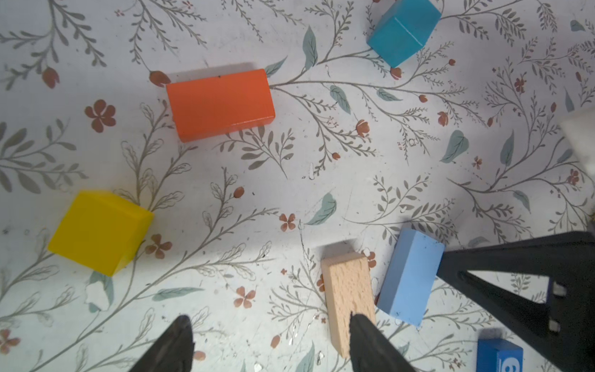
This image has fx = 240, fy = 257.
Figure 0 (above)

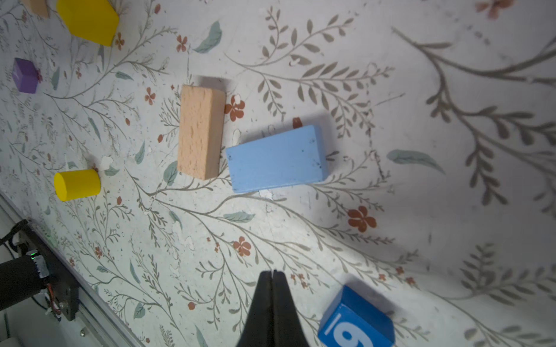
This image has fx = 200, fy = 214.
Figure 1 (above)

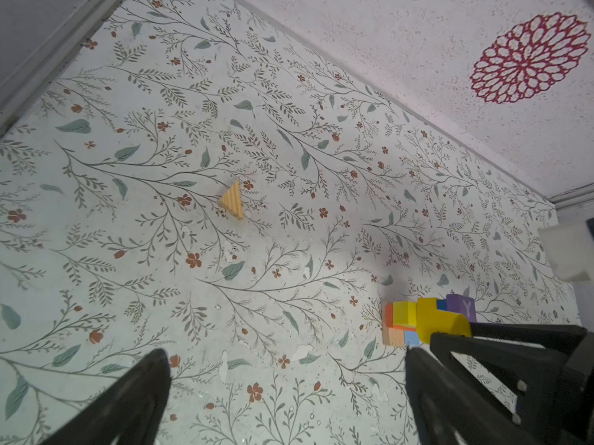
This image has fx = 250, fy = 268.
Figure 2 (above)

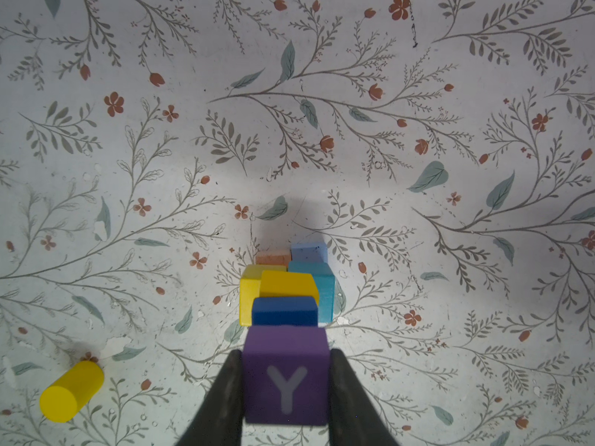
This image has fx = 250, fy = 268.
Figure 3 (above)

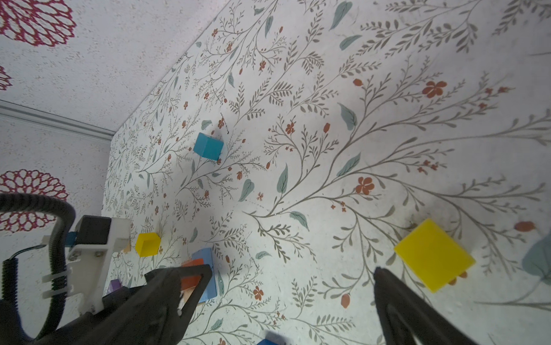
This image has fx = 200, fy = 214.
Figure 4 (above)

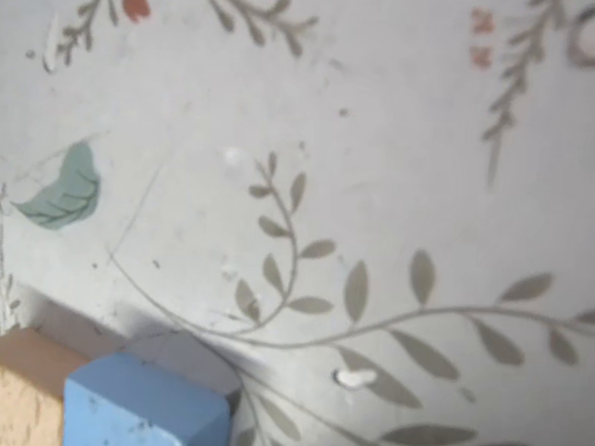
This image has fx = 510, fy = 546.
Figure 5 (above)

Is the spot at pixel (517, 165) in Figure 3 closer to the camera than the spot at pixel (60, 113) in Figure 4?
yes
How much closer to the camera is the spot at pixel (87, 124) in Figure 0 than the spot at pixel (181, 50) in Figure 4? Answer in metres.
0.385
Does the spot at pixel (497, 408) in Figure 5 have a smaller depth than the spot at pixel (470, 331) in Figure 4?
yes
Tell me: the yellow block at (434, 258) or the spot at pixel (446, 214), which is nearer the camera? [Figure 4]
yellow block at (434, 258)
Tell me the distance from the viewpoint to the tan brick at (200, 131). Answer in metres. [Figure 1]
0.135
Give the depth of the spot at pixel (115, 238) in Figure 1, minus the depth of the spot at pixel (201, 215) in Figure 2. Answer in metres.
-0.098
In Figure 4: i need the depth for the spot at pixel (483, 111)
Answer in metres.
0.139
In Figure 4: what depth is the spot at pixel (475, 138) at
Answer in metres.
0.140
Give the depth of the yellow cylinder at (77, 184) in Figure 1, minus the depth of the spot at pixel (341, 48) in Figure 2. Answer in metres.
-0.338
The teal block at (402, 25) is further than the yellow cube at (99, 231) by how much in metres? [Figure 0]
0.065
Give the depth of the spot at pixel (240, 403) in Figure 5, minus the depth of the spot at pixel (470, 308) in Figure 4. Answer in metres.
-0.042
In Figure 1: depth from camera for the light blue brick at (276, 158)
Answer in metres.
0.114
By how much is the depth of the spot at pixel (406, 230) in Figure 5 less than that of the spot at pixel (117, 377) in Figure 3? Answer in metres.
0.149
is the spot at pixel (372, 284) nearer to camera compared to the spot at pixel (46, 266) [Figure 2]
no
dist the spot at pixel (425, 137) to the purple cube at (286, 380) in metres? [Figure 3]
0.200
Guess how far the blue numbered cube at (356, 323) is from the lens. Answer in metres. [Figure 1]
0.109
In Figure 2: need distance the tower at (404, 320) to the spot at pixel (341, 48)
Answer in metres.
0.527
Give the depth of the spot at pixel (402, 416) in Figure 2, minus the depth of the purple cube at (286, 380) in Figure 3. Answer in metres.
0.278
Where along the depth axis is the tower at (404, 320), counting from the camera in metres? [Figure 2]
0.348
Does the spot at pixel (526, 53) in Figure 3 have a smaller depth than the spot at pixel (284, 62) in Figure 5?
no
